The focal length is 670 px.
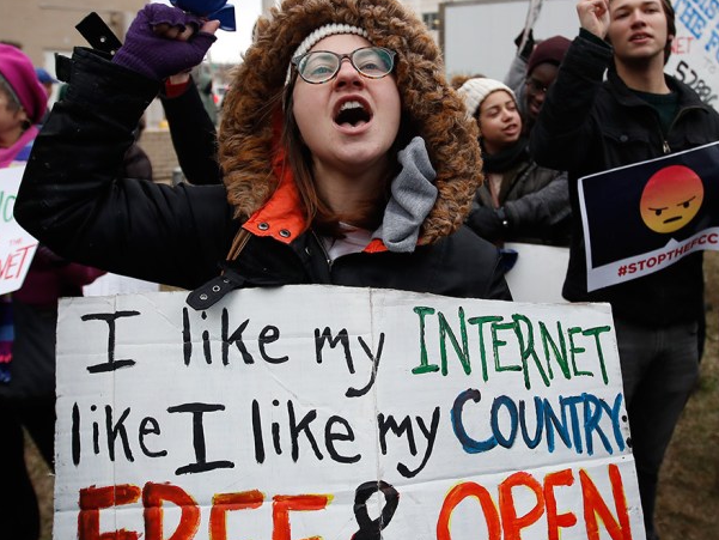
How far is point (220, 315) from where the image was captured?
4.73ft

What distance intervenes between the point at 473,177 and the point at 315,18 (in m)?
0.55

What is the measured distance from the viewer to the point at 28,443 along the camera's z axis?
4270 millimetres

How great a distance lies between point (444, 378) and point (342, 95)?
0.70m

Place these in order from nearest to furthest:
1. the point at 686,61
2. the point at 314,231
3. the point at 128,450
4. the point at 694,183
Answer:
the point at 128,450 < the point at 314,231 < the point at 694,183 < the point at 686,61

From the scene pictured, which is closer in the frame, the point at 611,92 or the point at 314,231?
the point at 314,231

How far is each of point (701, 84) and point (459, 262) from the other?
3.94 metres

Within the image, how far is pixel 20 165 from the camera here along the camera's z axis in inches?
102

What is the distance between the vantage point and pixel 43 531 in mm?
3290

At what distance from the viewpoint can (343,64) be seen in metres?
1.57

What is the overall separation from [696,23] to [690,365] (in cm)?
313

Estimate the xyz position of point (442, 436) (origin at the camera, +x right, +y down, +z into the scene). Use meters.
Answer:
(0.18, 0.37, 1.49)

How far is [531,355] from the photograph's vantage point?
1.64 meters

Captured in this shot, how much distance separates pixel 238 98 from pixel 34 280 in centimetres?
137

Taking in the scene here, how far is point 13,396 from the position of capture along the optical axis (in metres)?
2.44

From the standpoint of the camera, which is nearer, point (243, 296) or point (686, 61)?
point (243, 296)

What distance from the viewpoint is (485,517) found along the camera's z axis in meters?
1.50

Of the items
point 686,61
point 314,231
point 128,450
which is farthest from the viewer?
point 686,61

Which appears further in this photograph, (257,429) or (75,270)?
(75,270)

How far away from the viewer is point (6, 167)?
262cm

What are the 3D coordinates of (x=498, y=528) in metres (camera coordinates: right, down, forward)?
(0.31, 0.58, 1.50)

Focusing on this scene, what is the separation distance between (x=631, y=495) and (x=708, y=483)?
2530 millimetres

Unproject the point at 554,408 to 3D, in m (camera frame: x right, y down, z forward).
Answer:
(0.47, 0.34, 1.63)
